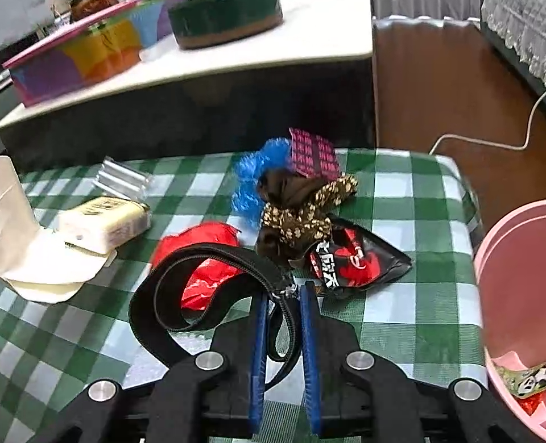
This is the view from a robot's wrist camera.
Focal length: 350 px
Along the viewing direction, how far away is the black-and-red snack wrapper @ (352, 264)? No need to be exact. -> Approximately 0.21m.
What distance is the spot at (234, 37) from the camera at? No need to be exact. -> I'd estimate 0.36m.
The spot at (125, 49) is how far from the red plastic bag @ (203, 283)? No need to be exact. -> roughly 0.33m
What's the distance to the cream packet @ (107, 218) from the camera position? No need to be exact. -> It's roughly 0.25m from the lens.
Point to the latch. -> I can't find the latch in this picture.
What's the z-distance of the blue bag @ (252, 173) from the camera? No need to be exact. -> Depth: 0.27m.
